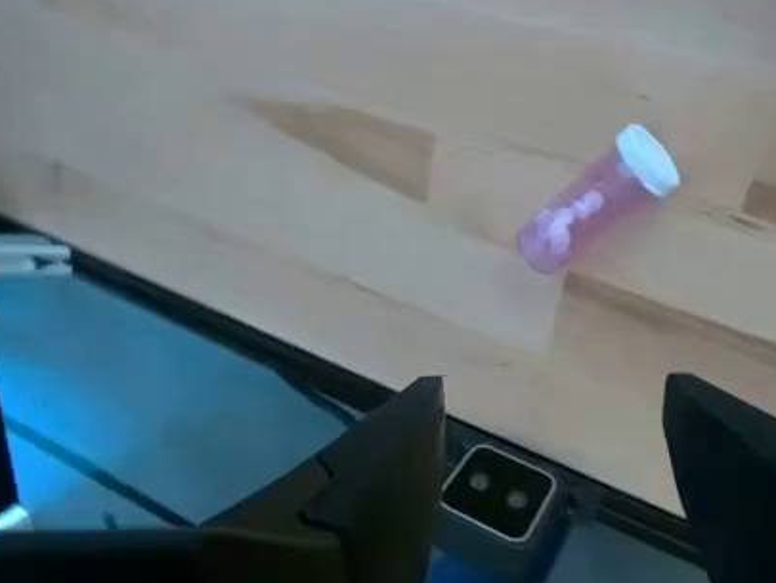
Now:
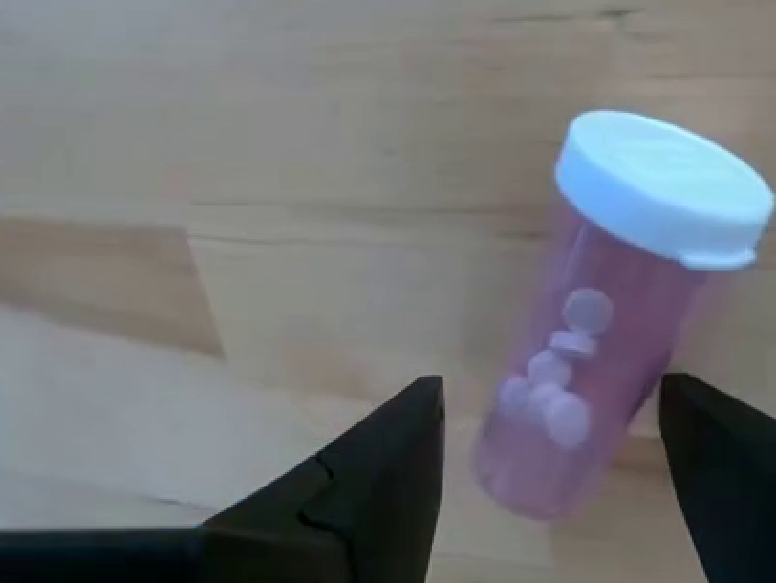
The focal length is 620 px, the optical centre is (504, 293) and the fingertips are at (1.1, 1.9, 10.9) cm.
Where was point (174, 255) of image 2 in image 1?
[425, 146]
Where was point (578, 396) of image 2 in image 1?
[569, 233]
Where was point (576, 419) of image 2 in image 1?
[564, 241]
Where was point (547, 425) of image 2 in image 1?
[551, 239]
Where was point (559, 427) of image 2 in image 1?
[556, 241]
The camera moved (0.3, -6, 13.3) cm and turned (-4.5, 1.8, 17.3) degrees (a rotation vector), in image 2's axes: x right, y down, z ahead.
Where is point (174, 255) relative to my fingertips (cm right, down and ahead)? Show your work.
In image 1: (425, 146)
Lens distortion: small
With the camera's turn undone = (425, 146) rotated by (4.5, -1.8, -17.3) degrees = (355, 127)
Shift in x = 355 - 174 = 181 px
Pixels from centre = 355 - 504 = -149 px
Depth = (focal length * move right - pixels from centre * move ahead) / shift = (620 * 0.3 - (-149) * 13.3) / 181 = (186 - (-1981.7)) / 181 = 2167.7 / 181 = 12.0 cm
Right of the camera = (x - centre x) * depth / focal length = (174 - 504) * 12.0 / 620 = -6.4 cm
Down from the camera = (y - centre y) * depth / focal length = (255 - 293) * 12.0 / 620 = -0.7 cm
Offset = (right, down, depth) - fingertips = (-6.4, -0.7, 12.0) - (1.1, 1.9, 10.9) = (-7.5, -2.6, 1.1) cm
Between the fingers? no
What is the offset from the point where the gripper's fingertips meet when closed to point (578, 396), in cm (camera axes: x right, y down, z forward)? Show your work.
In image 1: (569, 233)
Lens distortion: small
With the camera's turn undone = (569, 233) rotated by (4.5, -1.8, -17.3) degrees = (522, 170)
Shift in y = 170 - 396 = -226 px
Pixels from centre = 170 - 293 = -123 px
Depth = (focal length * move down - pixels from centre * move ahead) / shift = (620 * (-6) - (-123) * 13.3) / (-226) = (-3720 - (-1635.9)) / (-226) = -2084.1 / (-226) = 9.2 cm
Right of the camera = (x - centre x) * depth / focal length = (578 - 504) * 9.2 / 620 = 1.1 cm
Down from the camera = (y - centre y) * depth / focal length = (396 - 293) * 9.2 / 620 = 1.5 cm
Offset = (right, down, depth) - fingertips = (1.1, 1.5, 9.2) - (1.1, 1.9, 10.9) = (0.0, -0.4, -1.7) cm
Between the fingers? yes
